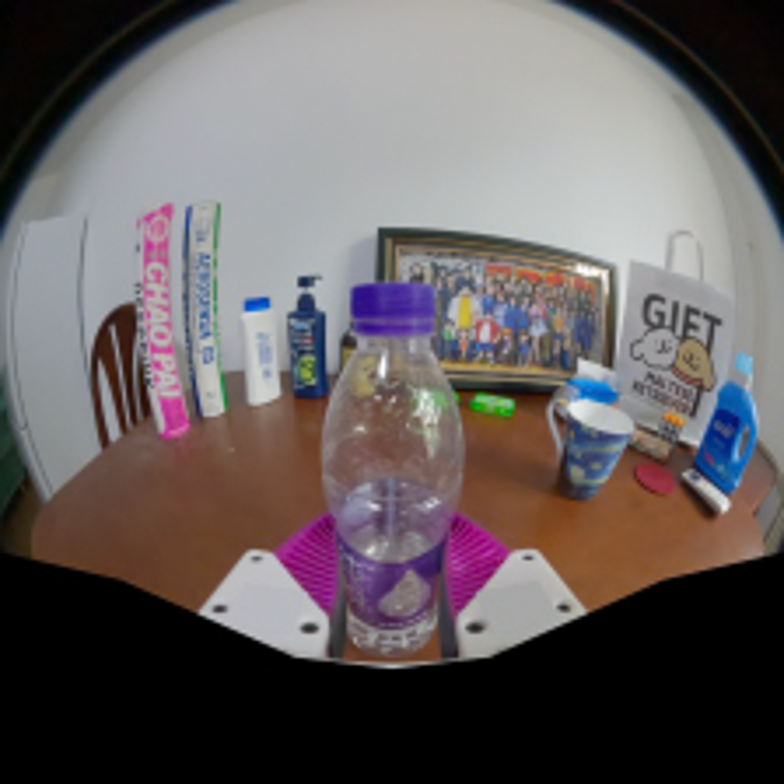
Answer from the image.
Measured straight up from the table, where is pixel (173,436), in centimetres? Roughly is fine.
0 centimeters.
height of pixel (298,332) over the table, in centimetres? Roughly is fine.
13 centimeters.
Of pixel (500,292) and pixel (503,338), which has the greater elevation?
Pixel (500,292).
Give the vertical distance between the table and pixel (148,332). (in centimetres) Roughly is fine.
18 centimeters.
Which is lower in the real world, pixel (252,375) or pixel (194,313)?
Pixel (252,375).
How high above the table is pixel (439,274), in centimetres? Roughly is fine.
25 centimeters.
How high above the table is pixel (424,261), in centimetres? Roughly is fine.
27 centimeters.
